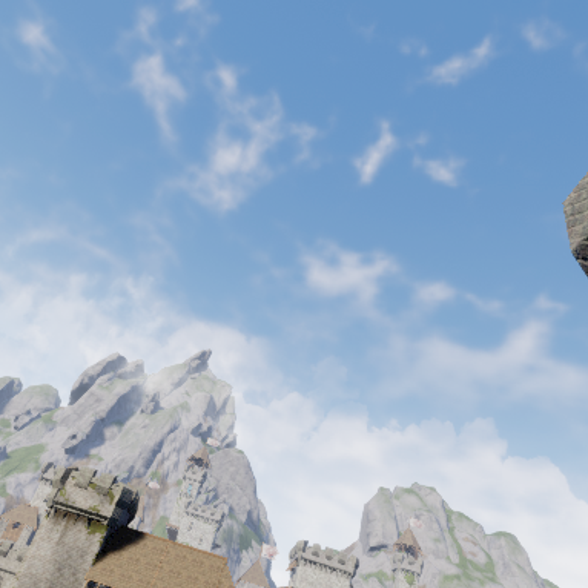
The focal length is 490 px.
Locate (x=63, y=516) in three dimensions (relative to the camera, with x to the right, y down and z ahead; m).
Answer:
(-22.71, 21.73, 47.52)

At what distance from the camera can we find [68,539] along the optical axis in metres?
46.7

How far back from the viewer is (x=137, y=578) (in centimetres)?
4624

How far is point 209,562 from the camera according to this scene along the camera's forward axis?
4996 cm

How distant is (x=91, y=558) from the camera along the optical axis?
46.2 m

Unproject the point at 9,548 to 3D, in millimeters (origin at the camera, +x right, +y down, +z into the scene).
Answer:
(-44196, 39329, 74852)

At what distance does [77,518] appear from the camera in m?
47.8

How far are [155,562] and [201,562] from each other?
457 cm

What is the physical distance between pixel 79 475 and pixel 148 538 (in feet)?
31.6

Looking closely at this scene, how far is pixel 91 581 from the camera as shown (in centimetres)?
4469

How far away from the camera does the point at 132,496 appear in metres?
51.1

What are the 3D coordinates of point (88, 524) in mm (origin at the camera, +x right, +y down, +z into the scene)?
(-20289, 22448, 47575)

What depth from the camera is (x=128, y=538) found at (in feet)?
163

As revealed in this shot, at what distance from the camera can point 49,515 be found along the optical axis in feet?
156

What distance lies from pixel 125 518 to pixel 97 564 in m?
5.92

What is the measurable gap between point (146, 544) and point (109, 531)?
3941 mm
